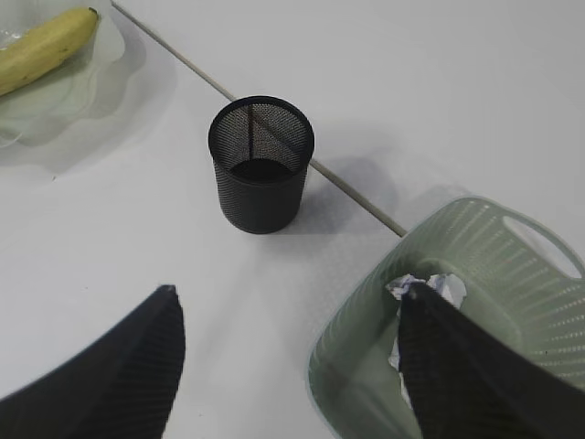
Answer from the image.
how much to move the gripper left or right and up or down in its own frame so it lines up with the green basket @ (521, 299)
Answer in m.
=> right 0.202 m and down 0.164 m
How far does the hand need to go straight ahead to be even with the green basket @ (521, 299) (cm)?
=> 21.4 cm
